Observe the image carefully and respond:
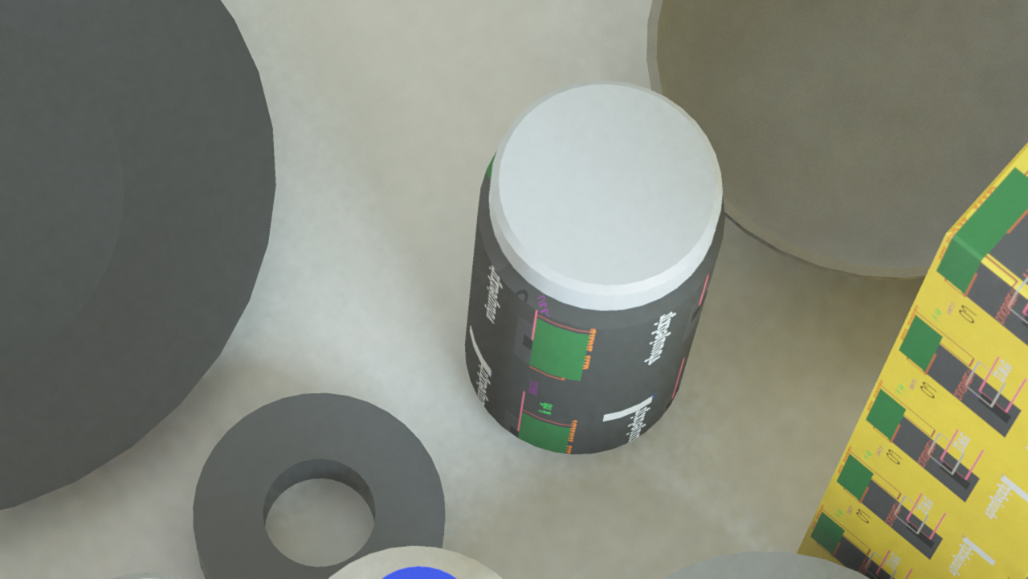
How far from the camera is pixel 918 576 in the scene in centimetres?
87.6

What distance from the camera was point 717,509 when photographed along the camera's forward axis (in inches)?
37.12

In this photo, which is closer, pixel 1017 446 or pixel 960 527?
pixel 1017 446

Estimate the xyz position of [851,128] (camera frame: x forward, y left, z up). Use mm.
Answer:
(983, -103, 49)

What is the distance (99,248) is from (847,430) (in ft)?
0.75

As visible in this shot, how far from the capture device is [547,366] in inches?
34.45

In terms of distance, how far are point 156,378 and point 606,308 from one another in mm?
162

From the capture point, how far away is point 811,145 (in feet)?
3.22

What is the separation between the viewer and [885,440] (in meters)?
0.82

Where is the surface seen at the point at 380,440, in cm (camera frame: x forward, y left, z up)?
(92.6, 3.8, -4.3)

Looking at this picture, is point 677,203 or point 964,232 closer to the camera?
point 964,232

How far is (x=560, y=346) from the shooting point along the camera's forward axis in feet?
2.81

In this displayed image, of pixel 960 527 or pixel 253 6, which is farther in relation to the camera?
pixel 253 6

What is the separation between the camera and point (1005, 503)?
0.79m

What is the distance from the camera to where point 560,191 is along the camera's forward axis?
2.728 feet

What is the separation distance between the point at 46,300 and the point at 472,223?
12.9 centimetres

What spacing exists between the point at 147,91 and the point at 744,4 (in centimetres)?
18.4

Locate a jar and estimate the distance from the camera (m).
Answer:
(591, 265), 0.825 m
